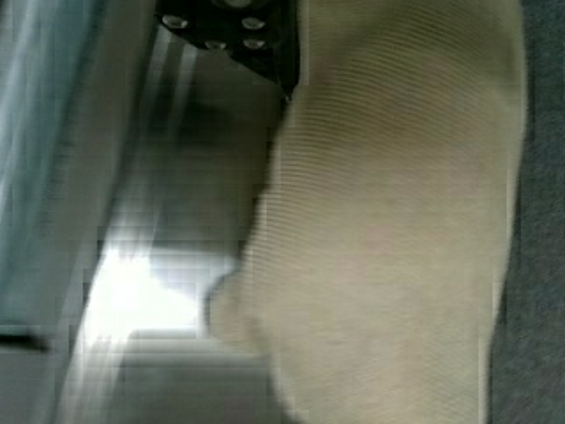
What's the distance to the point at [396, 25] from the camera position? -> Approximately 7.4 inches
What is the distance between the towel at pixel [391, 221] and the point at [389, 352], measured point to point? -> Approximately 1.6 inches
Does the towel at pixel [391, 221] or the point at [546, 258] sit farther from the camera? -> The point at [546, 258]
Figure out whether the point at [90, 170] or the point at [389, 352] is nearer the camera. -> The point at [389, 352]
